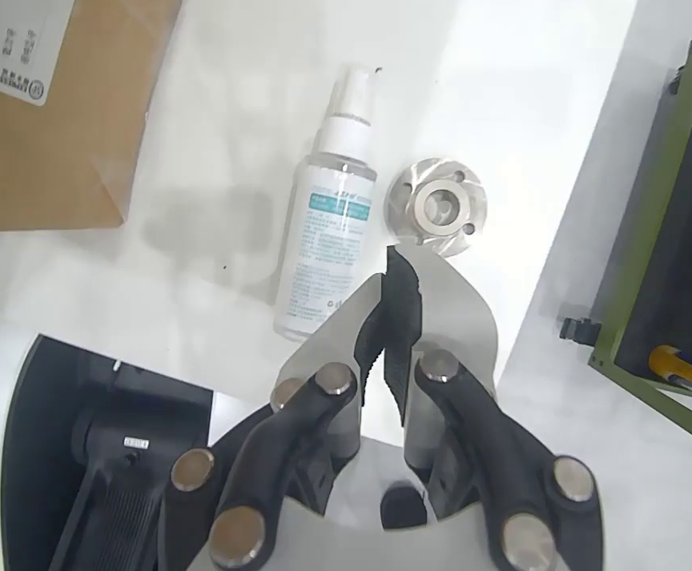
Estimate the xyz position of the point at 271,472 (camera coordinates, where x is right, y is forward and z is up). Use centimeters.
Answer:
(-1.4, 7.0, -3.3)

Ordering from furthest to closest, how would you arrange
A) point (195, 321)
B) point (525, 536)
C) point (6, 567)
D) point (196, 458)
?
point (6, 567) > point (195, 321) > point (196, 458) > point (525, 536)

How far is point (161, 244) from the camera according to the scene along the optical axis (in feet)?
0.796

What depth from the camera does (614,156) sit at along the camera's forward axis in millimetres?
762

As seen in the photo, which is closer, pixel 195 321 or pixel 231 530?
pixel 231 530

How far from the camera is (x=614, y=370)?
2.165 feet

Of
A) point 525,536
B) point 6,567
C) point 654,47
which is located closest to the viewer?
point 525,536

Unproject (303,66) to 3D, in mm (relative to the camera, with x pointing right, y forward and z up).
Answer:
(-26, 217, 123)

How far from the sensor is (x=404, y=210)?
0.703 ft

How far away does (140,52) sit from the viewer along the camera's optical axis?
0.681ft

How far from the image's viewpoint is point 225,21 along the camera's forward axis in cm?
21.9

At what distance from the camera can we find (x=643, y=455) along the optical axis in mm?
857

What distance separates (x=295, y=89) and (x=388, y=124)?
56 mm

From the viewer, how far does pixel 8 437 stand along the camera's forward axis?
23.13 inches

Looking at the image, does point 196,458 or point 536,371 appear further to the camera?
point 536,371

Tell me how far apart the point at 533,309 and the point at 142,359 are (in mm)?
796

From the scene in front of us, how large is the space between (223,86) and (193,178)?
0.056 meters

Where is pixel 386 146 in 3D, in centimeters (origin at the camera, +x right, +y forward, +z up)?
(2.1, 21.8, 7.9)

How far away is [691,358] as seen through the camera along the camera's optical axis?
2.139ft

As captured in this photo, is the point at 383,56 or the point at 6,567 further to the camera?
the point at 6,567

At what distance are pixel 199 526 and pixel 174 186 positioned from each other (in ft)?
0.691

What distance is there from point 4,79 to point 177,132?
9.3 centimetres

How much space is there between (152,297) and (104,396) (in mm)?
542
